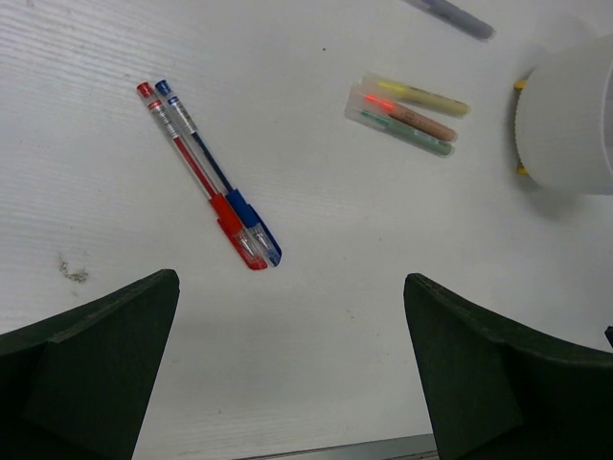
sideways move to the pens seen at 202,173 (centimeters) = left 6
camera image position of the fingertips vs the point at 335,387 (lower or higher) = higher
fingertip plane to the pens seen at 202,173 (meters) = 0.11
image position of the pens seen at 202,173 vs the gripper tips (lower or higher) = higher
